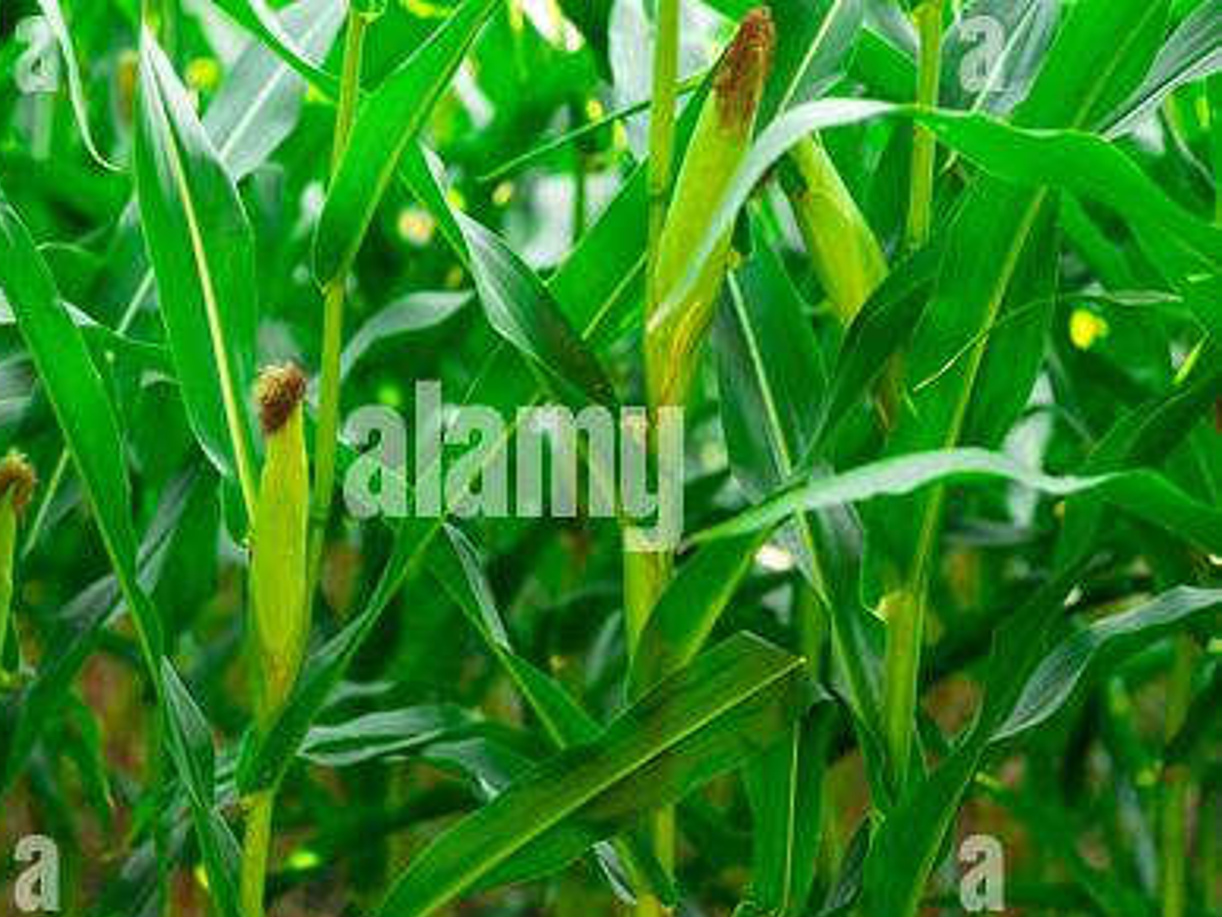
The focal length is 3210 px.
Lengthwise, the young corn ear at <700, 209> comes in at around 27 centimeters.
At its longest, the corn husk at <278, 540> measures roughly 24 centimeters.
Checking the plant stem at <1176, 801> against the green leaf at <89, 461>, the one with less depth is the green leaf.
